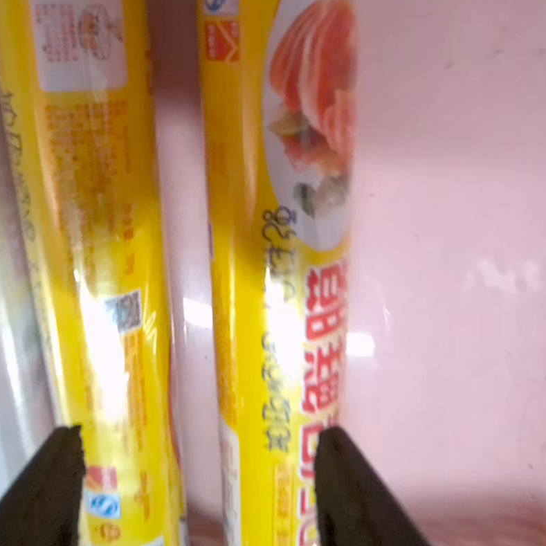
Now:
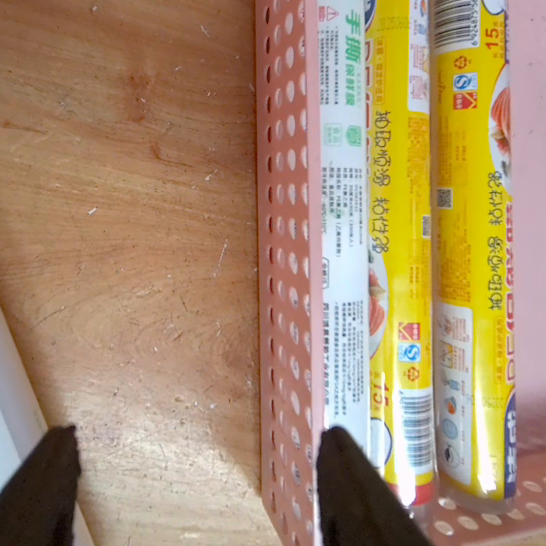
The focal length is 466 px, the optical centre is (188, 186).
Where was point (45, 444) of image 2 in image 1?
on the gripper
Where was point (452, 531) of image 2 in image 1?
out of view
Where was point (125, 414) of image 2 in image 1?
out of view
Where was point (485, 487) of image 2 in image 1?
out of view
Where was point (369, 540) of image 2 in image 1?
on the gripper
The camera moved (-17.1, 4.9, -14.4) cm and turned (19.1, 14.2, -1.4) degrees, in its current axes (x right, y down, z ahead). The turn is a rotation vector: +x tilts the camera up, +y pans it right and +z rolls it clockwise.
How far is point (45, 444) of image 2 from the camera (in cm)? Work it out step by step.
Same point in image 1: it moves with the camera, so can't triangulate
Depth by eye ≈ 8.6 cm
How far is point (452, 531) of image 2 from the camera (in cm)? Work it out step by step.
Same point in image 1: out of view, so can't triangulate
Depth by eye ≈ 24.2 cm
